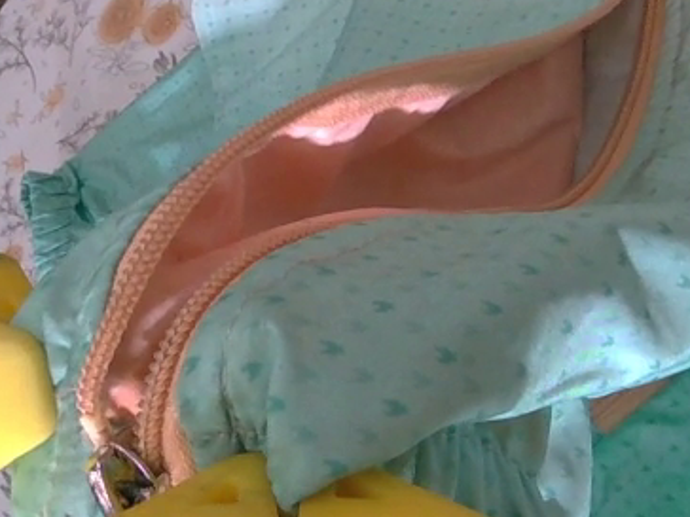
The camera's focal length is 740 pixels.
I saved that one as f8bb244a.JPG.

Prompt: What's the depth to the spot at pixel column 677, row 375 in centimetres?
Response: 22.4 centimeters

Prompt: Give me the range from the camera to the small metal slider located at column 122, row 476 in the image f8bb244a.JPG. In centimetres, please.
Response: 9.7 centimeters

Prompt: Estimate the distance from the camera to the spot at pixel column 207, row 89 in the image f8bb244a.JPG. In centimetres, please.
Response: 37.7 centimeters

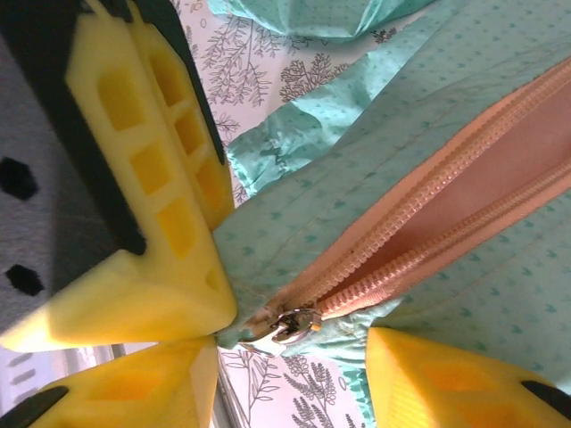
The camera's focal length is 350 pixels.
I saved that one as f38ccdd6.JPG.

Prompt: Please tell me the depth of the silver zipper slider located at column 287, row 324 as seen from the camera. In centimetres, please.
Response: 8.1 centimeters

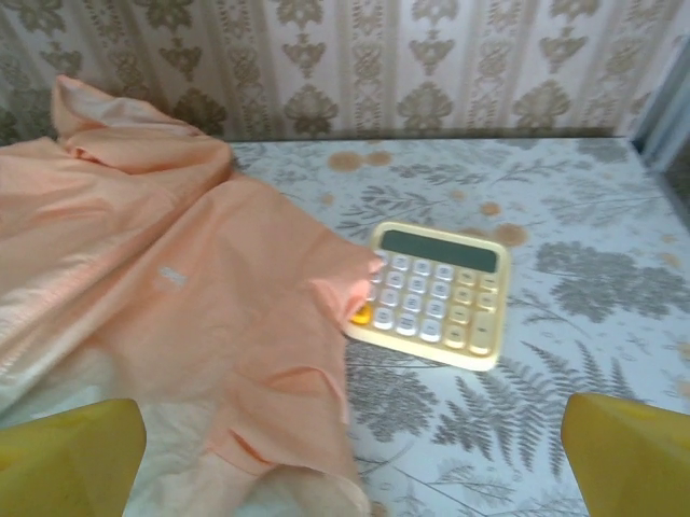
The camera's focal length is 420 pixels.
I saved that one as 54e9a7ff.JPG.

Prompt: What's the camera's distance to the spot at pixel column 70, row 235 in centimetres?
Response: 37.6 centimeters

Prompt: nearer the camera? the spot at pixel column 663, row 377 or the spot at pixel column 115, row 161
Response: the spot at pixel column 663, row 377

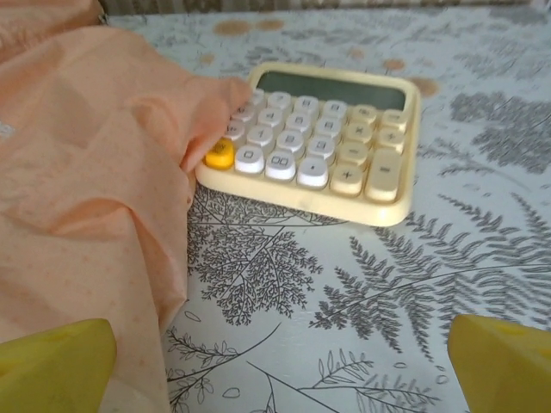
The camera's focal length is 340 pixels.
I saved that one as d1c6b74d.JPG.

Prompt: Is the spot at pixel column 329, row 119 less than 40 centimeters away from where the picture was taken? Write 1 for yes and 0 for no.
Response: 1

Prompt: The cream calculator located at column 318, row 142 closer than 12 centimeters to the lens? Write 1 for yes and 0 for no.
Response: 0

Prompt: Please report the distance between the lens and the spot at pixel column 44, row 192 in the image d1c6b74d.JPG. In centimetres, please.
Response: 15.2 centimeters

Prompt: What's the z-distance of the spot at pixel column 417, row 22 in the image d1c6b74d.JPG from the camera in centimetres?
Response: 34.7 centimeters

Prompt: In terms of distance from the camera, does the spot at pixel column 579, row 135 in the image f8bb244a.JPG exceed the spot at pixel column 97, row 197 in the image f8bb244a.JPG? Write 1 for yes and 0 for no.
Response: 0

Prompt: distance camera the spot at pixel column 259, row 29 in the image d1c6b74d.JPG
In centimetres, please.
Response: 35.0 centimeters

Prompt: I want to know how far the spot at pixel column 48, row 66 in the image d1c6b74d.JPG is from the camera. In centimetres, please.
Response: 25.9 centimeters

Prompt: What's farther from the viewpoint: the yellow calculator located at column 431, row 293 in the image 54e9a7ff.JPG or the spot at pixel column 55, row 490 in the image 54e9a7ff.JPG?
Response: the yellow calculator located at column 431, row 293 in the image 54e9a7ff.JPG

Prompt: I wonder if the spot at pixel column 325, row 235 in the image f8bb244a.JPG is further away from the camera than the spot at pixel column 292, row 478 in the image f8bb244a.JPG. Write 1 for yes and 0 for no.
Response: 1

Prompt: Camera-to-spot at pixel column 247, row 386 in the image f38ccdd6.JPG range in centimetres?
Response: 17.6 centimeters

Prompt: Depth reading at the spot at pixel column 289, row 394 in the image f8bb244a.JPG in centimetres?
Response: 8.0 centimeters

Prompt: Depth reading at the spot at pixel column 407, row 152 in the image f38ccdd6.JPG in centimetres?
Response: 7.6 centimeters

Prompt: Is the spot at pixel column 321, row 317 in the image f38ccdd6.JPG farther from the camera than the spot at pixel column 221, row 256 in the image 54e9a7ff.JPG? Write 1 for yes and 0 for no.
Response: 0

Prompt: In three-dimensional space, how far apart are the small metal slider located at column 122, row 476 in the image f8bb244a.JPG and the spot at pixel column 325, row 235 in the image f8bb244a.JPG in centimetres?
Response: 4.2 centimeters

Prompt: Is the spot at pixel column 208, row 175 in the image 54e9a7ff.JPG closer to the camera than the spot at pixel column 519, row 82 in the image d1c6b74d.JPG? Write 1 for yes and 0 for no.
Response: 0

